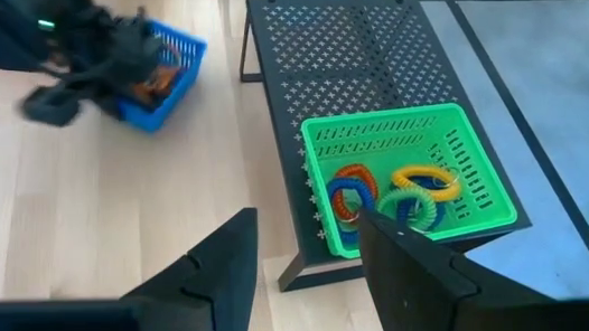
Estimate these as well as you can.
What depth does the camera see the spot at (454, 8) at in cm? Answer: approx. 215 cm
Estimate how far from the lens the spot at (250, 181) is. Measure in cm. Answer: approx. 49 cm
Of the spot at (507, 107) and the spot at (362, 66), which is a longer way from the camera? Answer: the spot at (507, 107)
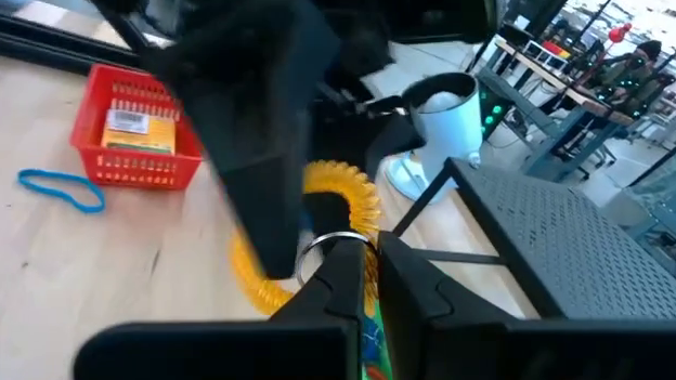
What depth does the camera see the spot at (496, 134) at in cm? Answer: approx. 368 cm
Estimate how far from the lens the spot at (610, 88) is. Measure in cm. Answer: approx. 295 cm
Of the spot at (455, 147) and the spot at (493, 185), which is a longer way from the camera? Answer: the spot at (455, 147)
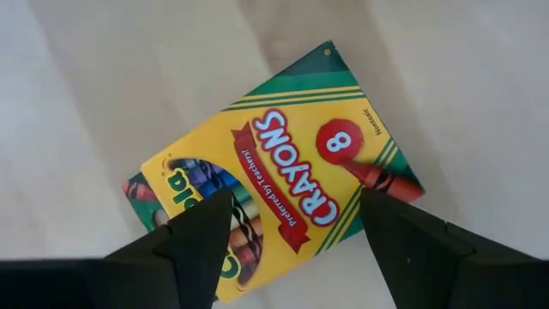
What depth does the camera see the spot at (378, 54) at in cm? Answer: approx. 11 cm
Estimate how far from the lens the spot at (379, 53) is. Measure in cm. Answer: approx. 11 cm
